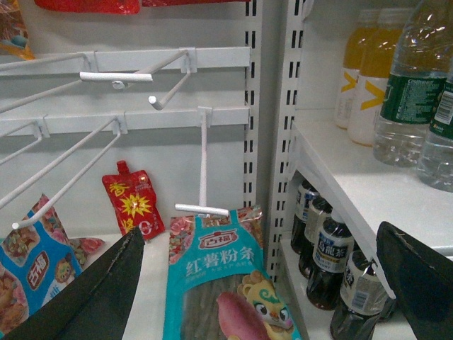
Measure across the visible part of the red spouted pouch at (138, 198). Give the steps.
Real size ~ 8.6 cm
Opposite edges: (114, 208), (154, 193)
Size in the image = sqrt((154 - 114)**2 + (208 - 193)**2) = 43 px
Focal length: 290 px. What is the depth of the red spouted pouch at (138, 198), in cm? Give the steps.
Distance = focal length * real size / size in the image = 290 * 8.6 / 43 = 58.0 cm
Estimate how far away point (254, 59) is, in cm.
48.7
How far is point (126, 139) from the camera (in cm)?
51.6
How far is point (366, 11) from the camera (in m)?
0.41
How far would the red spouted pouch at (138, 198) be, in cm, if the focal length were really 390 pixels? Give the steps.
Distance = focal length * real size / size in the image = 390 * 8.6 / 43 = 78.0 cm
